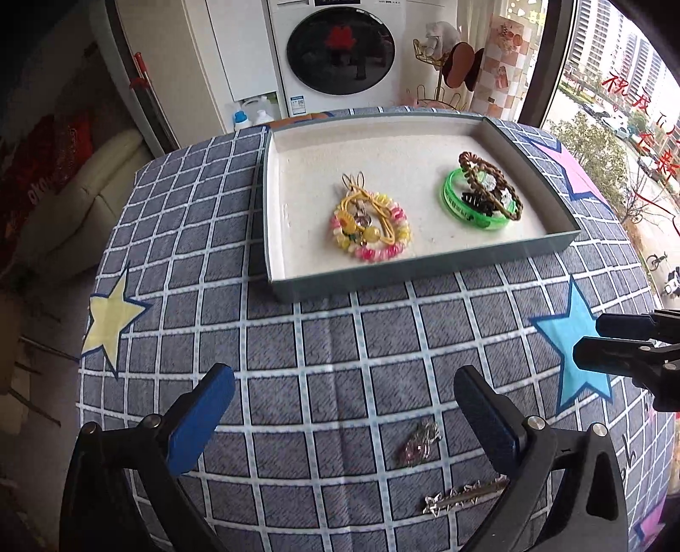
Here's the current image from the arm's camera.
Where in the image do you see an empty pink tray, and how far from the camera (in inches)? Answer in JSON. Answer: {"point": null, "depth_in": null}
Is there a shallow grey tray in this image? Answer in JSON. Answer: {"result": true}
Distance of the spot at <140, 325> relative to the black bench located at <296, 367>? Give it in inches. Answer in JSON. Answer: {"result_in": null}
